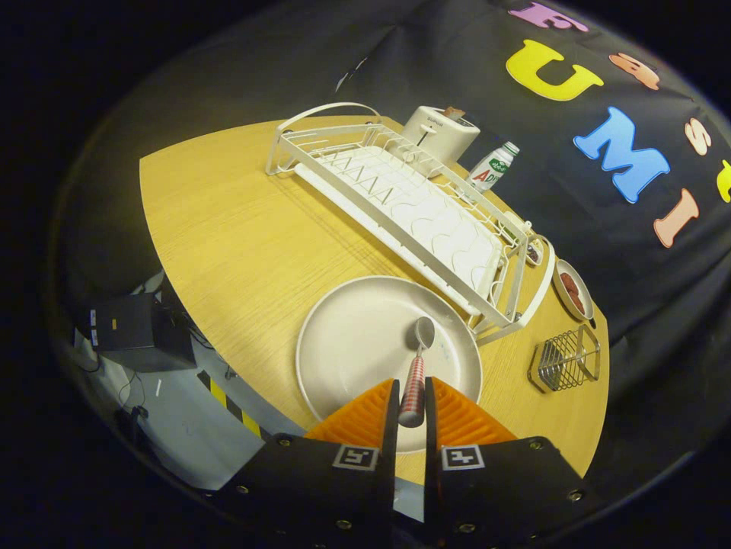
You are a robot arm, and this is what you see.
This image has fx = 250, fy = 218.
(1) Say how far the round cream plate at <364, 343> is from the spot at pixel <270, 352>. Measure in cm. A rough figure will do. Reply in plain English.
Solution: Straight-line distance, the round cream plate at <364, 343> to the spot at pixel <270, 352>: 9 centimeters.
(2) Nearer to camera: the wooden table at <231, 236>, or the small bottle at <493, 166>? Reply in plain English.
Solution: Of the wooden table at <231, 236> and the small bottle at <493, 166>, nearest the camera position is the wooden table.
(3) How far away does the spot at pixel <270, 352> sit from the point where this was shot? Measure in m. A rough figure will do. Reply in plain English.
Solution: Looking through the camera, the spot at pixel <270, 352> is about 0.19 meters away.
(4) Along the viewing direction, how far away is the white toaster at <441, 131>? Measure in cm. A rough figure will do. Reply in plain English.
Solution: The camera is separated from the white toaster at <441, 131> by 38 centimeters.
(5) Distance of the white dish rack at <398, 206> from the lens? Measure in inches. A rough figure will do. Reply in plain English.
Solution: Measured from the camera, the white dish rack at <398, 206> is 14 inches away.
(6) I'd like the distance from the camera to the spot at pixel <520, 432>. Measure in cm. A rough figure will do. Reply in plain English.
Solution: The distance between the lens and the spot at pixel <520, 432> is 21 centimeters.
